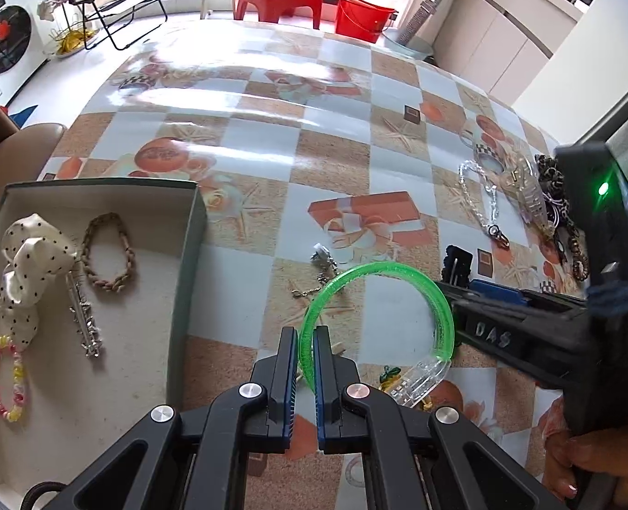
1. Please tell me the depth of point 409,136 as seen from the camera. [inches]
Around 10.5 inches.
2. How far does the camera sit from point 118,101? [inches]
About 8.8 inches from the camera.
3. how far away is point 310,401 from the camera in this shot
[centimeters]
16.5 centimeters or so.
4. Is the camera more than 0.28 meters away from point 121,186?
Nope
